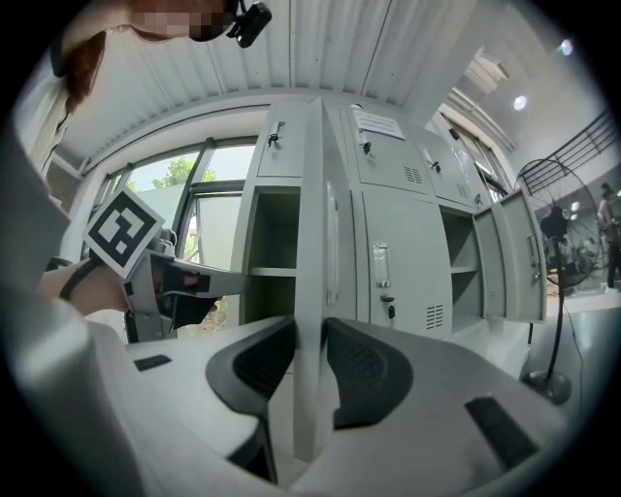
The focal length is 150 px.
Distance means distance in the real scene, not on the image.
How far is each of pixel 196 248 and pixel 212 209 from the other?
398 mm

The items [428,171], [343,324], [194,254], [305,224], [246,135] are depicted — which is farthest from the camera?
[246,135]

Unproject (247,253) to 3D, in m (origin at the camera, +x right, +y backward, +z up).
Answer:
(-0.154, -0.334, -0.022)

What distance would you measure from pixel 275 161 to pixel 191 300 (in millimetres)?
395

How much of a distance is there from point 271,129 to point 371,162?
1.171 feet

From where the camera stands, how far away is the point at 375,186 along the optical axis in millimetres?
387

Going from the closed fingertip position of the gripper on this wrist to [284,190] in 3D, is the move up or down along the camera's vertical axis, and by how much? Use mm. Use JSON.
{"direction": "up", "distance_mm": 202}

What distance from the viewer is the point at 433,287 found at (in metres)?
0.33

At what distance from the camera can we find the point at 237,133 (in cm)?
126.6

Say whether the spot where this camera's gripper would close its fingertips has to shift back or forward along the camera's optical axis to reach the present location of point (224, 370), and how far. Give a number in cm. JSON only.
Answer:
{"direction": "back", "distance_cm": 6.6}

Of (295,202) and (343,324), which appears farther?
(295,202)

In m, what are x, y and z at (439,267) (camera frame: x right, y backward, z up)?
(0.369, -0.342, -0.066)

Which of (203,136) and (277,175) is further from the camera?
(203,136)

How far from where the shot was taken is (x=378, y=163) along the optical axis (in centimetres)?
41.3

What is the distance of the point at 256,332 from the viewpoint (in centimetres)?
7.7

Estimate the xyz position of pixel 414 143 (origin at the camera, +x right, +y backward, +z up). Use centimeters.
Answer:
(43.7, -46.8, 43.2)

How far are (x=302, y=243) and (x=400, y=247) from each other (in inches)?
13.25

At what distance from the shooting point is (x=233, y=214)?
119.5 cm

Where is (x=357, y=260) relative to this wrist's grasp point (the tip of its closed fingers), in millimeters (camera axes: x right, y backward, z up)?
(113, -224, 16)

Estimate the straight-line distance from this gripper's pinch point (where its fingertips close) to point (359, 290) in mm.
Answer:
243

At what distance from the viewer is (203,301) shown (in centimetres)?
15.8

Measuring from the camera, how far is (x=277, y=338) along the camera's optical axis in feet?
0.27

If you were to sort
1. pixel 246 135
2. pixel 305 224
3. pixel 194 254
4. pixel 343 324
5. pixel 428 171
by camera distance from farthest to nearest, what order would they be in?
pixel 246 135, pixel 194 254, pixel 428 171, pixel 305 224, pixel 343 324

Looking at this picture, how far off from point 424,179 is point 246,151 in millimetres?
1631

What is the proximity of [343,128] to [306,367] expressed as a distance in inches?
25.12

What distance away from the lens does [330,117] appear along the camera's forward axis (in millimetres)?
457
